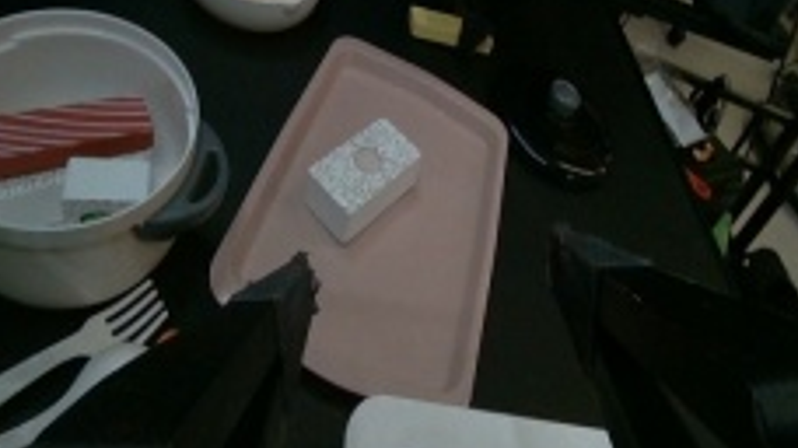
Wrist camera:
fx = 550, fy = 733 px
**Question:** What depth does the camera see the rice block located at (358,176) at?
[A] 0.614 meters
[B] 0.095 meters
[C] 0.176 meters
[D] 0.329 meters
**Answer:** D

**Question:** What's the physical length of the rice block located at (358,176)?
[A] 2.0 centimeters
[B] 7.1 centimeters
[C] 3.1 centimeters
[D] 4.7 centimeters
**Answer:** B

